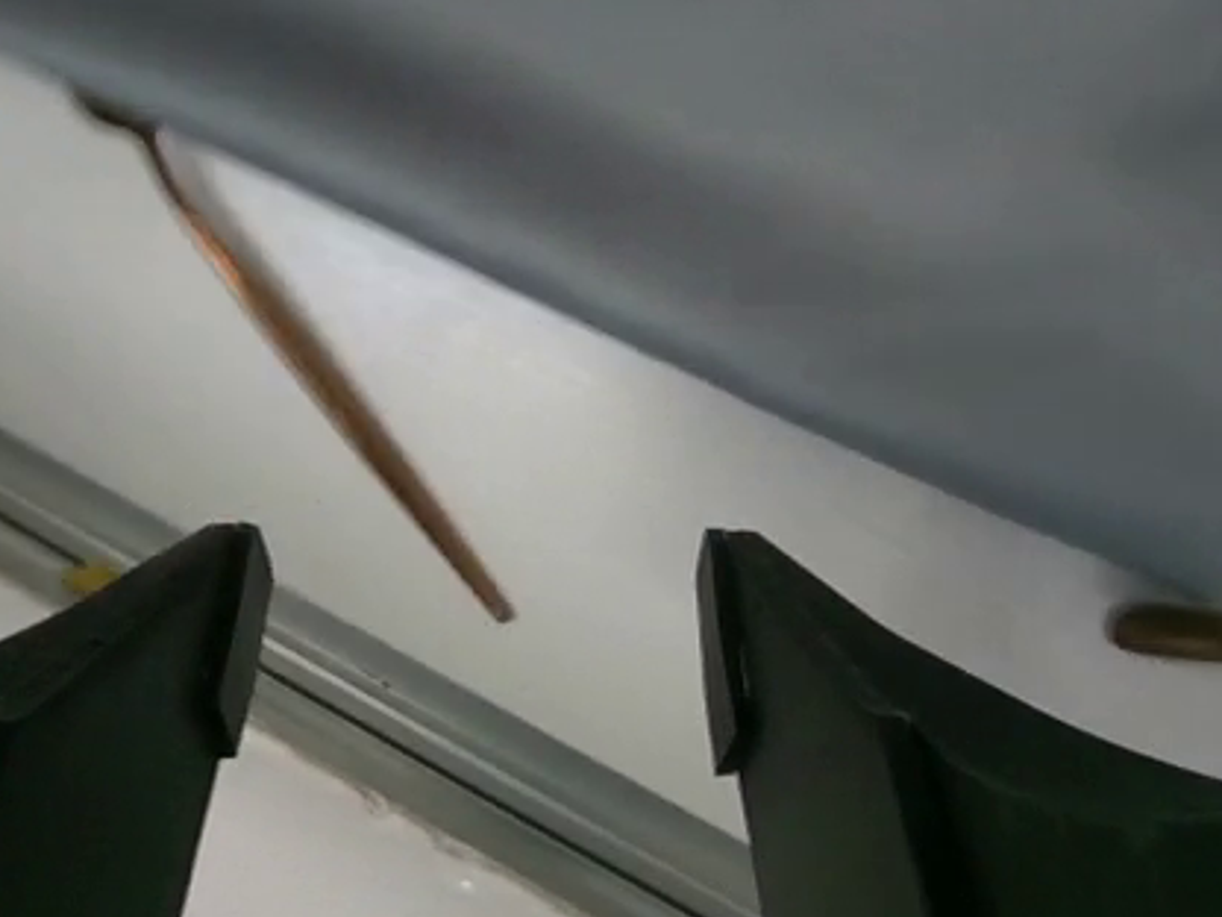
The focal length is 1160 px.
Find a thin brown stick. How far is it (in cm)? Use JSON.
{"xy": [321, 371], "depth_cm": 29.9}
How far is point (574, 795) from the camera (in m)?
0.322
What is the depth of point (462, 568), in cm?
30.7
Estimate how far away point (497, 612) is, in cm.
30.8
